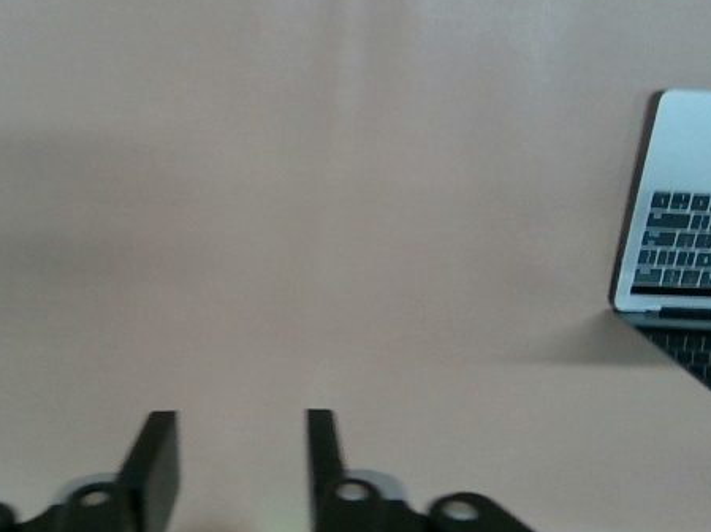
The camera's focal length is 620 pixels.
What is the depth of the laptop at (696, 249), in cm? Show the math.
Real span: about 24.7 cm
Edges: (696, 91), (696, 377)
Span in pixels = 377 - 91 = 286 px
Distance from the camera = focal length * real span / span in pixels = 620 * 24.7 / 286 = 53.5 cm
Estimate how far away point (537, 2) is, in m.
0.514
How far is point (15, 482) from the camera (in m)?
0.630
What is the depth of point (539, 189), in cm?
56.1
